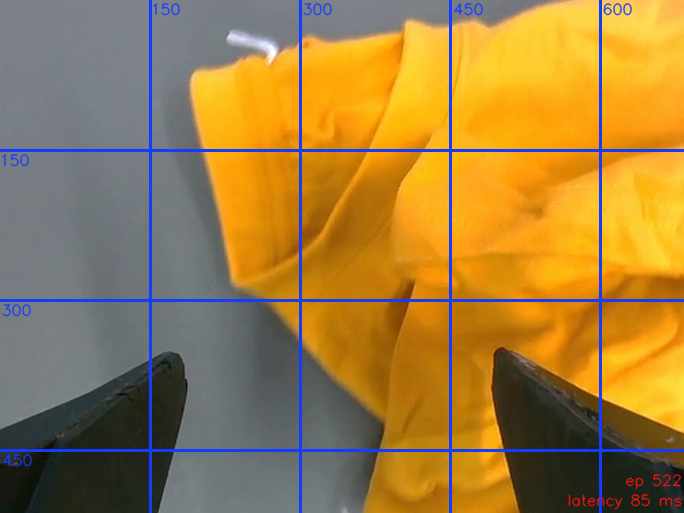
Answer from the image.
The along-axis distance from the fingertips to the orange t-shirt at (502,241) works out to 3.6 cm.
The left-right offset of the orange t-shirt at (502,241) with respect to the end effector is 5.1 cm to the right.
